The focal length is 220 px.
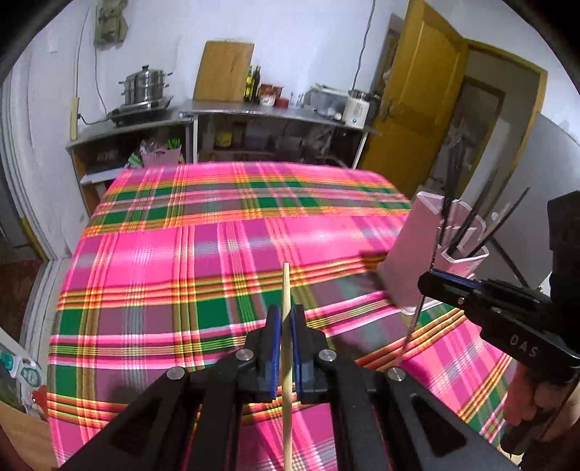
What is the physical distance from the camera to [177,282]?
24.6 centimetres

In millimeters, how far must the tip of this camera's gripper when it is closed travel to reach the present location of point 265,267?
165

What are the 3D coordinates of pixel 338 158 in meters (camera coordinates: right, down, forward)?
(0.391, -0.721, 1.559)

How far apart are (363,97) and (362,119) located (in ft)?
0.471

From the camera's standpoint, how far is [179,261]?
270 millimetres

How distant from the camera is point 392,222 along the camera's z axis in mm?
444

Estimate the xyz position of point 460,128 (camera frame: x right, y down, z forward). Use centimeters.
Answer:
(284.7, -206.2, 239.0)

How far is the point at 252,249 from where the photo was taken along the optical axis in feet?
1.012

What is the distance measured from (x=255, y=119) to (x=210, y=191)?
1161 millimetres

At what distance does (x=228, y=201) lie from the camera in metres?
0.380

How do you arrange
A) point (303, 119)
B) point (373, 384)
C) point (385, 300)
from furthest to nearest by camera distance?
point (303, 119) → point (385, 300) → point (373, 384)

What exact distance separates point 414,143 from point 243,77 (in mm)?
1396

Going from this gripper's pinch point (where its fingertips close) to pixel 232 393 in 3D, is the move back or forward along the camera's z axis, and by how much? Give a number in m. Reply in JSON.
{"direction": "back", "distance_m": 0.071}

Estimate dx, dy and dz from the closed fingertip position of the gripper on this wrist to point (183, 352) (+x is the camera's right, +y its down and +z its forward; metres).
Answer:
(-0.105, 0.065, 0.062)

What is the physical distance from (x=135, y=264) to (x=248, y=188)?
0.866 ft

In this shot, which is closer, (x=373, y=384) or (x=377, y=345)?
(x=373, y=384)

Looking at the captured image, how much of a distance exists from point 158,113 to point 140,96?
0.195 metres

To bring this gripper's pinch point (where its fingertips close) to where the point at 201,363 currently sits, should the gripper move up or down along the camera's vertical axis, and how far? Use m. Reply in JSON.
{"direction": "down", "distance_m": 0.074}

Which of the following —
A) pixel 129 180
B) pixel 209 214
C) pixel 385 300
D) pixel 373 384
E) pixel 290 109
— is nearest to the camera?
pixel 373 384

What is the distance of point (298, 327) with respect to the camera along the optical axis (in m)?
0.098

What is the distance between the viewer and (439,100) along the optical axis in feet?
3.804

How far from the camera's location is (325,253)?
0.330 meters

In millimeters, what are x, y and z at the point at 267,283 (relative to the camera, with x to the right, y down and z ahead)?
(-25, 37, 276)

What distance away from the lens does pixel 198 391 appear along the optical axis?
0.062m

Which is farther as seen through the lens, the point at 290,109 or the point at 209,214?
the point at 290,109

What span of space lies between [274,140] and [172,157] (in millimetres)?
726

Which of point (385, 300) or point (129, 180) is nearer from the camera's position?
point (385, 300)
